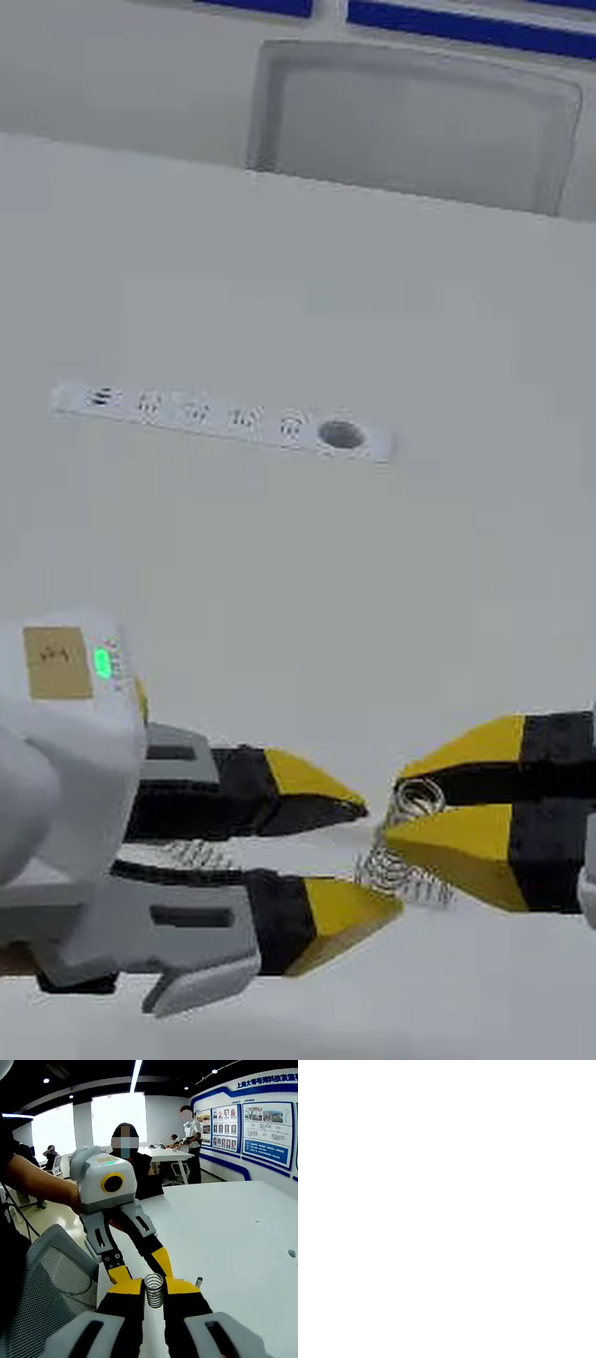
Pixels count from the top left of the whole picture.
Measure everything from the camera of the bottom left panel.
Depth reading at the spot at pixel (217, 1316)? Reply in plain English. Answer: About 48 millimeters from the camera.
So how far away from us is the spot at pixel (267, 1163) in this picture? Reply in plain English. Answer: Maybe 1779 millimeters.
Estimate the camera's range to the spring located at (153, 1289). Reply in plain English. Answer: Somewhere near 110 millimeters.
